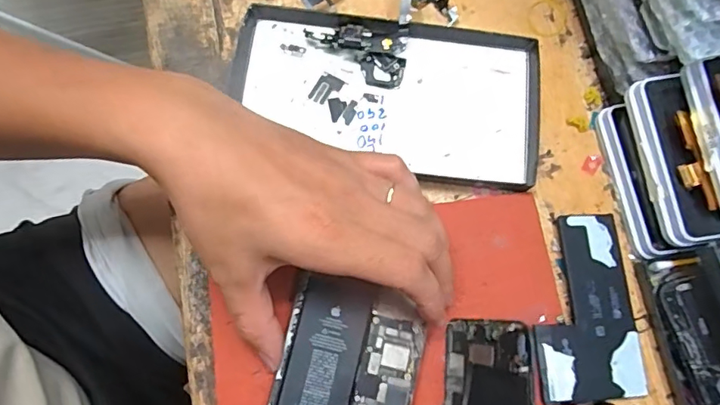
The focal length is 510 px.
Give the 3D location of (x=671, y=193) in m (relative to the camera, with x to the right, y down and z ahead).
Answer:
(0.176, -0.005, 0.289)

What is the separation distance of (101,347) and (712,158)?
45.0 cm

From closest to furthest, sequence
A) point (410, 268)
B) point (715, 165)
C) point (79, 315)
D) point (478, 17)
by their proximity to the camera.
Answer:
point (410, 268) → point (715, 165) → point (478, 17) → point (79, 315)

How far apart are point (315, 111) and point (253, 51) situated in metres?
0.06

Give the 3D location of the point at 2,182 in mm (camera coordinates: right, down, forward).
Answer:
(-748, -42, 1054)

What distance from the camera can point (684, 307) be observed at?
0.967 ft

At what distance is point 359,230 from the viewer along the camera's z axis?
242 mm

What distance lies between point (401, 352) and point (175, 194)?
0.15 m

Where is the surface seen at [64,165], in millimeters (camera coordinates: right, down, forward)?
(-627, -78, 1070)

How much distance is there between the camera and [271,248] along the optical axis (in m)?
0.24

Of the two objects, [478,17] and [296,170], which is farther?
[478,17]

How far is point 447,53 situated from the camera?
1.117 ft

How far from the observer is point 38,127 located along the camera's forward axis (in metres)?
0.25

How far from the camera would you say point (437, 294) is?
0.26 metres

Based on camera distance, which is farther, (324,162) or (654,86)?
(654,86)

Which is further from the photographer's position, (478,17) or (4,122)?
(478,17)

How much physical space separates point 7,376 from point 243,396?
15.9 centimetres

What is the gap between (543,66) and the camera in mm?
342

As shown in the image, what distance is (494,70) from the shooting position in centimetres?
34.0

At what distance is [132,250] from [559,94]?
1.086 ft

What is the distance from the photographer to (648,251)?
0.30 meters

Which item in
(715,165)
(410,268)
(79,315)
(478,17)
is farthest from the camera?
(79,315)

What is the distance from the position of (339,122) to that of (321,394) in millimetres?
164
